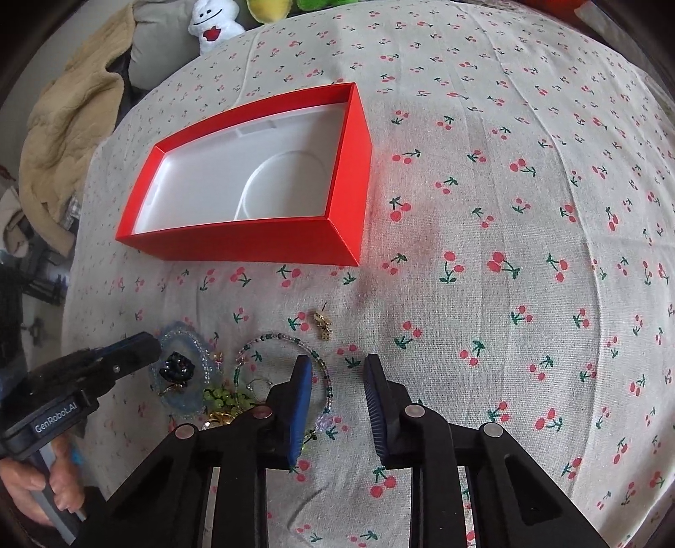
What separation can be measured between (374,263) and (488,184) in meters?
0.087

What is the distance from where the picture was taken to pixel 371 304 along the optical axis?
13.2 cm

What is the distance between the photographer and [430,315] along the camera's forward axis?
4.69 inches

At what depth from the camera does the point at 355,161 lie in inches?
4.62

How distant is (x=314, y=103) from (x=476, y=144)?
0.348 ft

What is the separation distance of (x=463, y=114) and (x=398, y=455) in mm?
202

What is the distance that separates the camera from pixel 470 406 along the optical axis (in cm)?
10.2

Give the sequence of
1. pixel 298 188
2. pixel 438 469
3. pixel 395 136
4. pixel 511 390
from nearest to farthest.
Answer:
pixel 438 469, pixel 511 390, pixel 298 188, pixel 395 136

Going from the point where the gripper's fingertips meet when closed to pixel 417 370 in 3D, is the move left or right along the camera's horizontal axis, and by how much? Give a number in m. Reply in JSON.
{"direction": "right", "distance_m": 0.036}

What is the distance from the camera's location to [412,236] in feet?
0.441

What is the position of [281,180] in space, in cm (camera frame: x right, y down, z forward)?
(-3.2, -6.4, 13.0)

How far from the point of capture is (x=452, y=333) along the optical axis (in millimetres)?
113

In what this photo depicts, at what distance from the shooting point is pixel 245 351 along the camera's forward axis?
145 millimetres

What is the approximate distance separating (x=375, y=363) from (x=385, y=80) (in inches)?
9.00

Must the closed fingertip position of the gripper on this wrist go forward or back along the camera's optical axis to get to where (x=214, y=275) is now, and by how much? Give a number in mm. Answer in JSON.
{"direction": "forward", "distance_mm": 38}

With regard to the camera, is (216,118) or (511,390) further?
(216,118)

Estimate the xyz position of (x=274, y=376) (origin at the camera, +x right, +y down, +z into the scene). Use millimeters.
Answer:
(-36, 44, 136)

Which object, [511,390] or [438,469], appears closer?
[438,469]

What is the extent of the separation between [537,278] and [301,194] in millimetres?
129

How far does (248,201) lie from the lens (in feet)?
0.439

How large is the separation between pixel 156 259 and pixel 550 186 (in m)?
0.310

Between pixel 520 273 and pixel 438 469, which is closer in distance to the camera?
pixel 438 469

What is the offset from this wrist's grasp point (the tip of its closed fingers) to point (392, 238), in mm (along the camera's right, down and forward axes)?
(28, -68, 9)

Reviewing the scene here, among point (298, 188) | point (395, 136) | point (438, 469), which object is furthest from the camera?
point (395, 136)

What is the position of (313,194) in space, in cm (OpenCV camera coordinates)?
(-1.3, -5.0, 12.2)

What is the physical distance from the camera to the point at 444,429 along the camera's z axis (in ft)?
0.222

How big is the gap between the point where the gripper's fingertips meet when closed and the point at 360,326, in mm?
23
